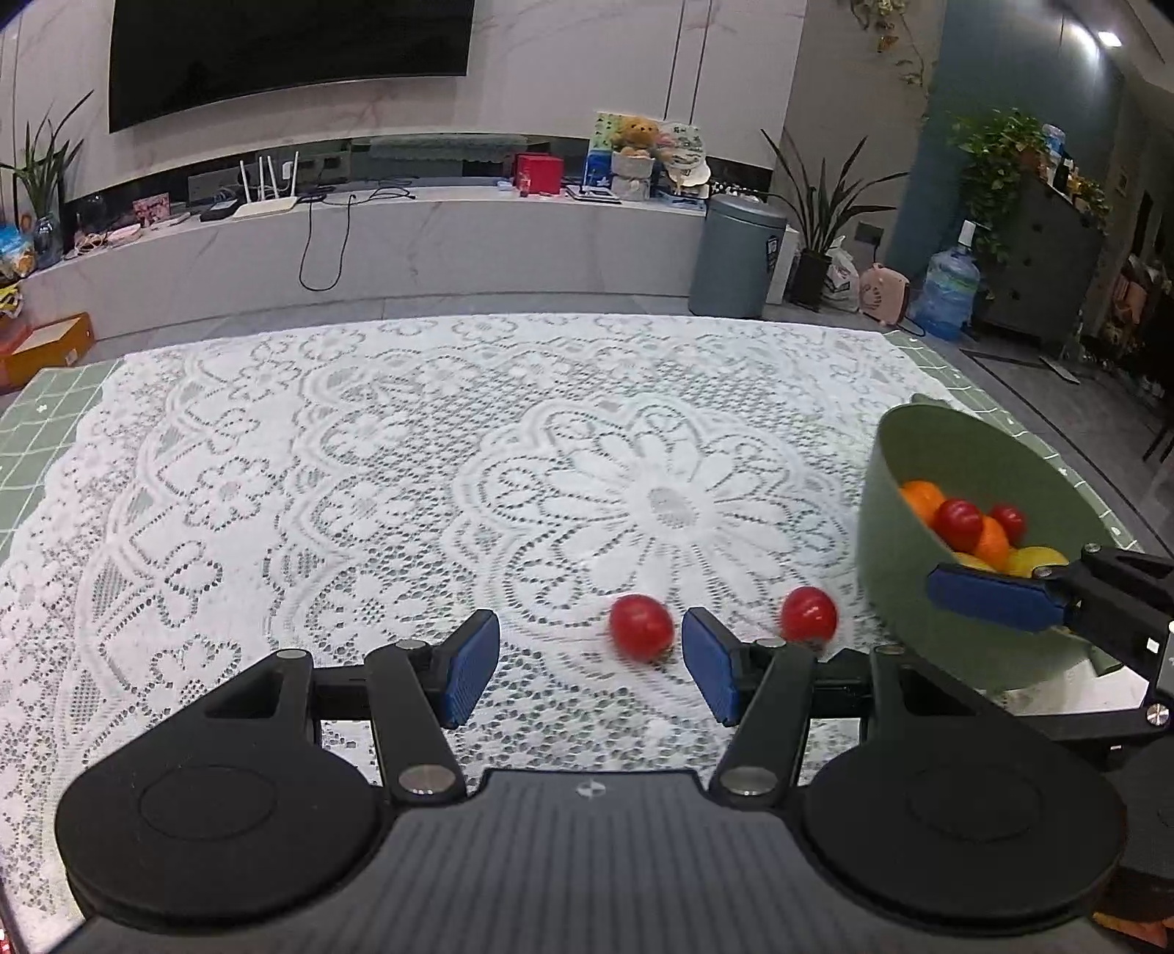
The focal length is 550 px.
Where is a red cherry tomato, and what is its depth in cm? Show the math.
Pixel: (642, 630)
Edges: (621, 597), (660, 655)
Size in the image = sqrt((660 - 621)^2 + (655 - 597)^2) = 70 px
True size: about 3.1 cm
Depth = focal length * true size / size in the image = 550 * 3.1 / 70 = 24.4 cm
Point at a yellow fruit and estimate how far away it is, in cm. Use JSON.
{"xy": [1021, 561], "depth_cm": 24.8}
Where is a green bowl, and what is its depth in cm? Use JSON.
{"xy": [976, 461], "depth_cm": 31.4}
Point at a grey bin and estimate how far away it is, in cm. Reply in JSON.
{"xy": [743, 236], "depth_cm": 146.3}
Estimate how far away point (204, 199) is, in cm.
129.0
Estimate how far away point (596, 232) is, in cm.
157.3
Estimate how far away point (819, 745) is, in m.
0.210
